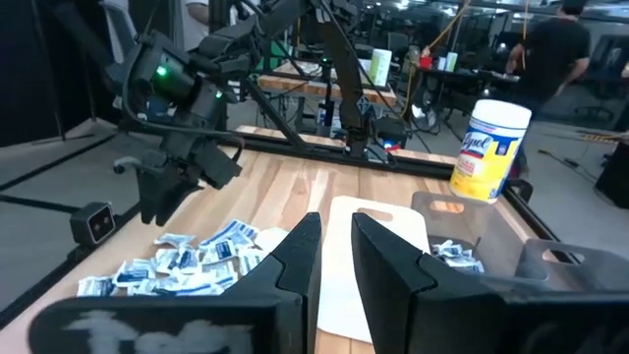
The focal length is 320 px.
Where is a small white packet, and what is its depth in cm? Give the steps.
Position in the image: (94, 285)
Edges: (79, 286), (115, 286)
Size in pixels = 115 − 79 = 36 px
Actual size ≈ 4.2 cm
Depth = focal length × actual size ÷ size in pixels = 320 × 4.2 ÷ 36 = 37.3 cm
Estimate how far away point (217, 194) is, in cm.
63.2
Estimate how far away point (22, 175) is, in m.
2.20
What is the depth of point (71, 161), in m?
2.48
